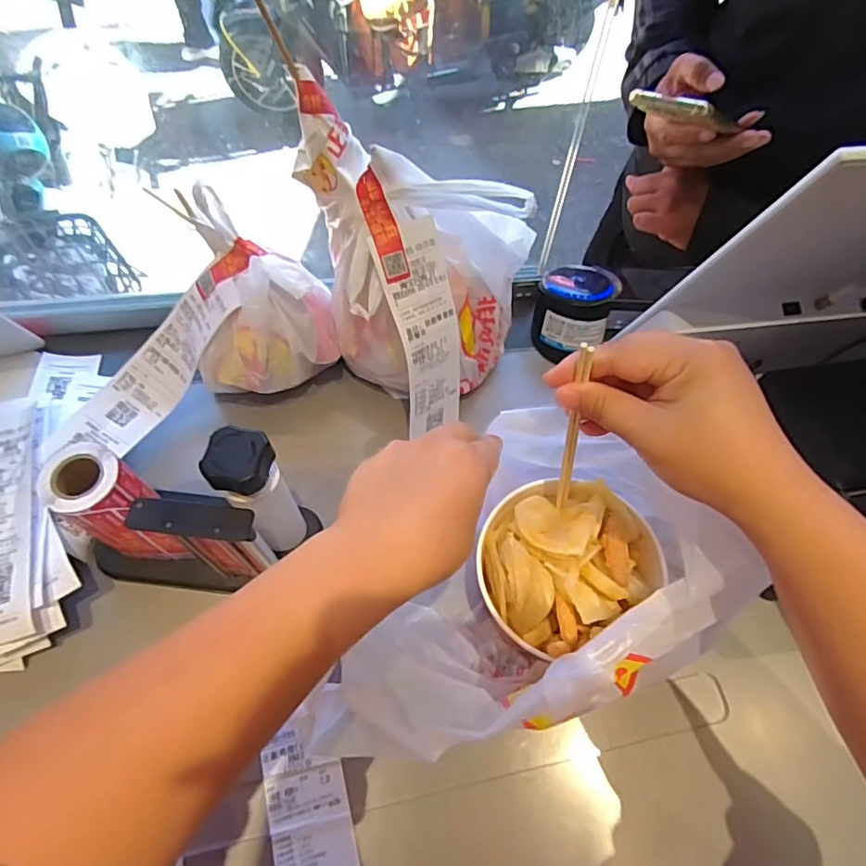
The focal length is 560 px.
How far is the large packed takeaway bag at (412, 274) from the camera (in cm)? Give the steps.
Opposite edges: (299, 68), (419, 435)
True size ≈ 31.9 cm
Size in the image = √((419 − 299)² + (435 − 68)²) = 386 px
Depth = focal length × true size / size in the image = 560 × 31.9 / 386 = 46.3 cm
